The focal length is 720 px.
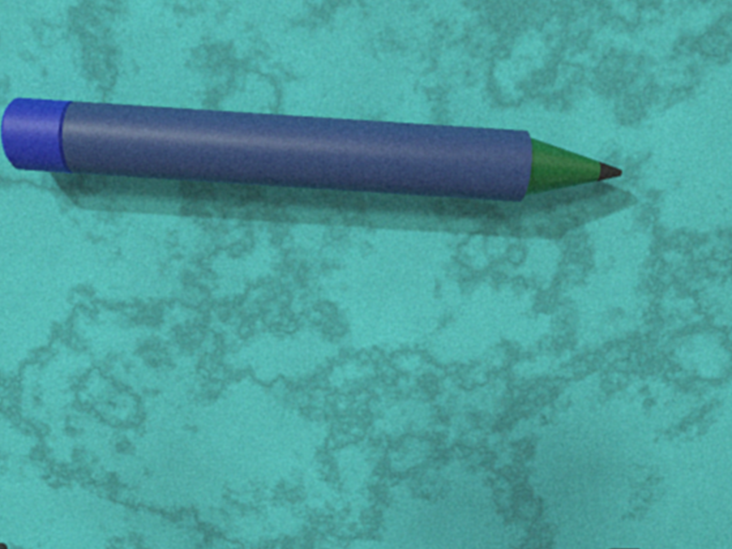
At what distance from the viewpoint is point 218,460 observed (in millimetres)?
214

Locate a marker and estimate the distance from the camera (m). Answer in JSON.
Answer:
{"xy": [289, 150], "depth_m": 0.164}

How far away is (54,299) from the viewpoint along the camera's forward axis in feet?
0.641

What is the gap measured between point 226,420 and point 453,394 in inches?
2.62

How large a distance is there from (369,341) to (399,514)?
6.0cm

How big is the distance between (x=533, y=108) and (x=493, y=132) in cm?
1.7

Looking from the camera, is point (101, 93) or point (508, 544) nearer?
point (101, 93)

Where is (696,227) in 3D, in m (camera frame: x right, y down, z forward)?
(0.086, -0.012, 0.189)

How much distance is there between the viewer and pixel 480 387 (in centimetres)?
20.6

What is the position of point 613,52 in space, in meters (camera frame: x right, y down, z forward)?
(0.059, -0.053, 0.174)

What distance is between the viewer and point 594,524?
0.730 feet

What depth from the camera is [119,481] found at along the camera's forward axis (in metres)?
0.217

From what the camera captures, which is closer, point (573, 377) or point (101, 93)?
point (101, 93)

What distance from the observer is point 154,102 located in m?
0.177

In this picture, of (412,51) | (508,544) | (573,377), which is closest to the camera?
(412,51)

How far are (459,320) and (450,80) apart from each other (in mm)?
64

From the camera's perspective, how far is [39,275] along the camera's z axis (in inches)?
7.60

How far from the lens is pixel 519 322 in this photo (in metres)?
0.198
